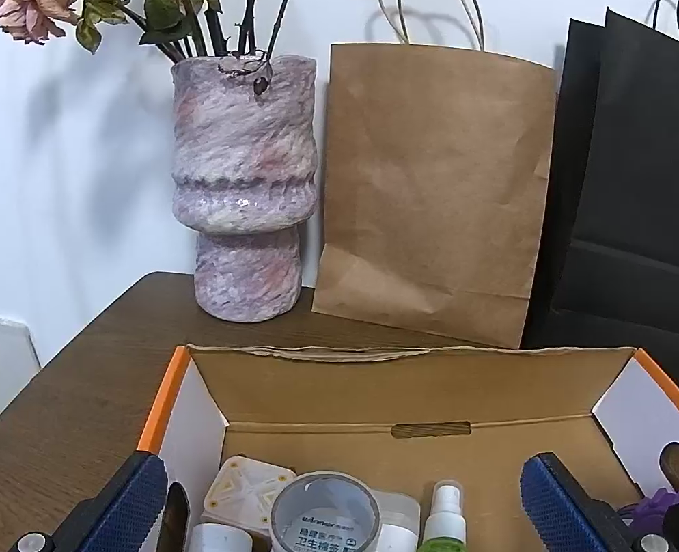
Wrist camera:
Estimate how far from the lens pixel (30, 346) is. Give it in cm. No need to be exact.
Somewhere near 62 cm.
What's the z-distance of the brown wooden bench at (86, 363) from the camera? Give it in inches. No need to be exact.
The camera is 12 in from the brown wooden bench at (86, 363).
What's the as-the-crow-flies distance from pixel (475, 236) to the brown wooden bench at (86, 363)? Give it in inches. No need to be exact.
I get 14 in.
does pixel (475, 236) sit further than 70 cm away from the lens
No.
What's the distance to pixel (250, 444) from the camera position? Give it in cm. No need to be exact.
It's roughly 25 cm from the lens.
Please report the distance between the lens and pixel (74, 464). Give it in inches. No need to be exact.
The camera is 9 in from pixel (74, 464).
